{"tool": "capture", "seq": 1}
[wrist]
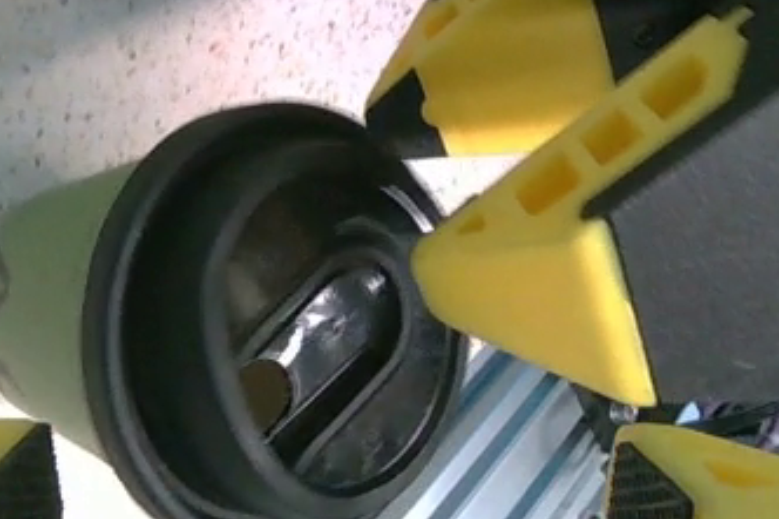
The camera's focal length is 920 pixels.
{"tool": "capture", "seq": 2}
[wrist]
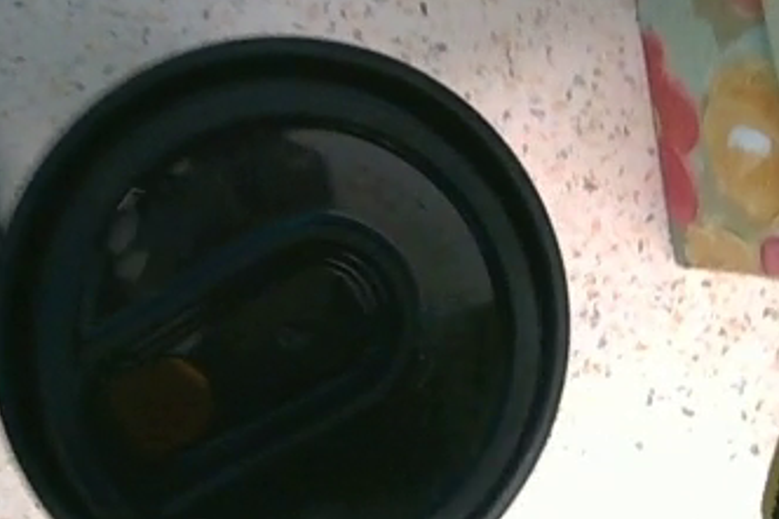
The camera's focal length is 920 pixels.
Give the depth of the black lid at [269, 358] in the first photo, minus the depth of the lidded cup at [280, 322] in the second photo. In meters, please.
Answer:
0.03
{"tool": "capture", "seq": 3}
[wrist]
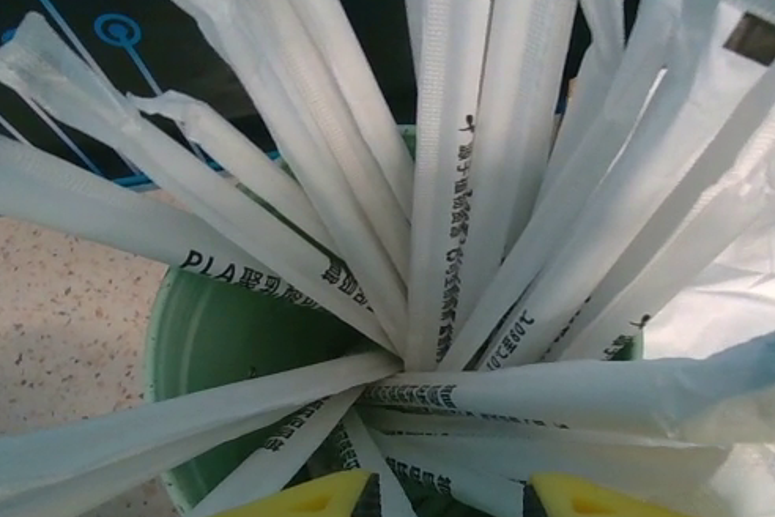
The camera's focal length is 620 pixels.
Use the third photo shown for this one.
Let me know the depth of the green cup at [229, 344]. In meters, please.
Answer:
0.16
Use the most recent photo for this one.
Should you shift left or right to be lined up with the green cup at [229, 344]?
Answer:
left
